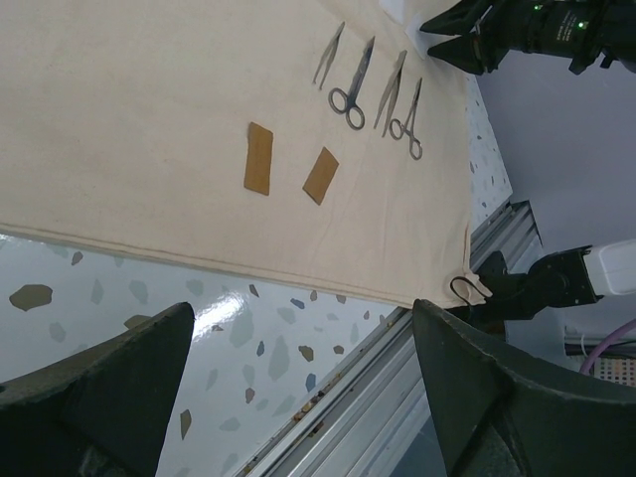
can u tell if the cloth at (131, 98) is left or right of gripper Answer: left
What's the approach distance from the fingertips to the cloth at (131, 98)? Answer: 6.6 inches
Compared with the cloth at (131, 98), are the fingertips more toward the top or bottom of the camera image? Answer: bottom
